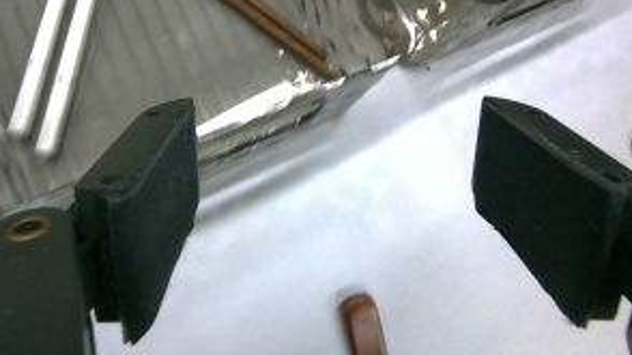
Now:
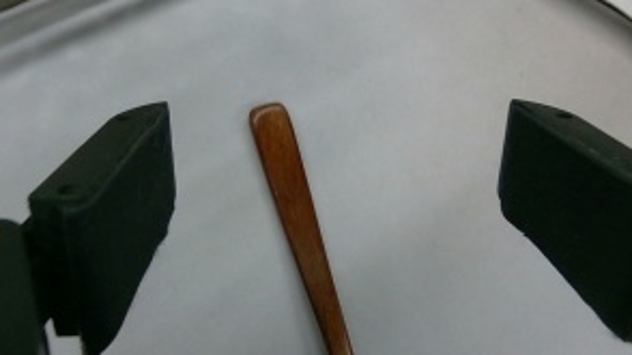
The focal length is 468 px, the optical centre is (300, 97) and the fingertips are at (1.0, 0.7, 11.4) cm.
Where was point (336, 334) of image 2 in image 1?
out of view
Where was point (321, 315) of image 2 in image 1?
out of view
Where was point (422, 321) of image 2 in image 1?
out of view
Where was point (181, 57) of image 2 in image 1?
[281, 245]
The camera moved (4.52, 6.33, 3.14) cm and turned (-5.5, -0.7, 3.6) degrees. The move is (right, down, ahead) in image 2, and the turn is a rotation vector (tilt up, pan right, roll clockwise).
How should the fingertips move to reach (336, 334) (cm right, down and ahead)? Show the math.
In image 1: out of view, so can't triangulate
Estimated depth: about 17.2 cm
Right of the camera = (x - centre x) * depth / focal length = (336 - 300) * 17.2 / 468 = 1.3 cm
Down from the camera = (y - centre y) * depth / focal length = (334 - 97) * 17.2 / 468 = 8.7 cm
Offset = (right, down, depth) - fingertips = (1.3, 8.7, 17.2) - (1.0, 0.7, 11.4) = (0.3, 8.0, 5.8) cm
Is that point where the fingertips would close? no
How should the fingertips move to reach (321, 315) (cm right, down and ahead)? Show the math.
In image 1: out of view, so can't triangulate
Estimated depth: about 17.3 cm
Right of the camera = (x - centre x) * depth / focal length = (321 - 300) * 17.3 / 468 = 0.8 cm
Down from the camera = (y - centre y) * depth / focal length = (315 - 97) * 17.3 / 468 = 8.1 cm
Offset = (right, down, depth) - fingertips = (0.8, 8.1, 17.3) - (1.0, 0.7, 11.4) = (-0.2, 7.4, 5.9) cm
Is that point where the fingertips would close? no
